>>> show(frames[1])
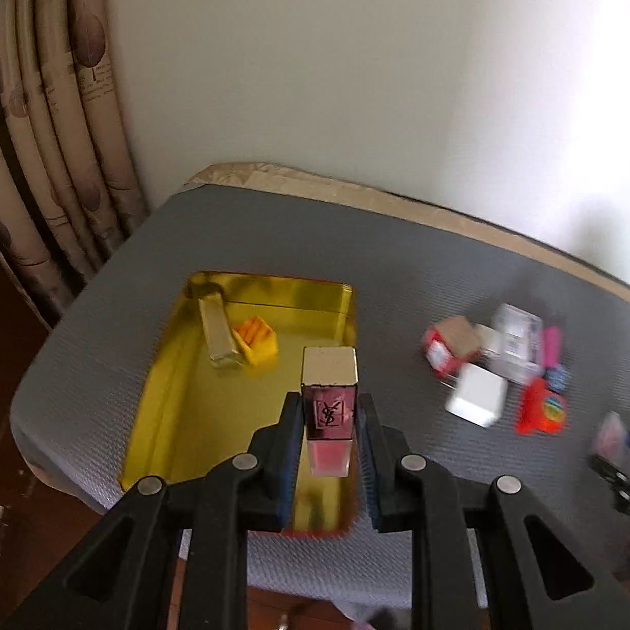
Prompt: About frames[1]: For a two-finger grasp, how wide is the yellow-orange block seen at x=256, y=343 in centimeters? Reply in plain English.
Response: I'd estimate 3.8 cm.

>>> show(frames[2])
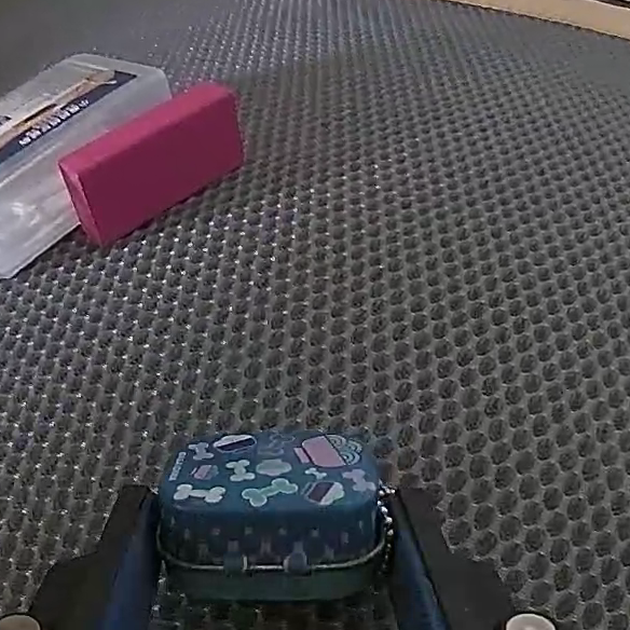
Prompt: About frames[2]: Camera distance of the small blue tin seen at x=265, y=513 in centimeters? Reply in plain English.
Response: It's roughly 10.2 cm from the lens.

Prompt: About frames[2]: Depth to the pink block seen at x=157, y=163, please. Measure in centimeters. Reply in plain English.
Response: 20.5 cm from the camera.

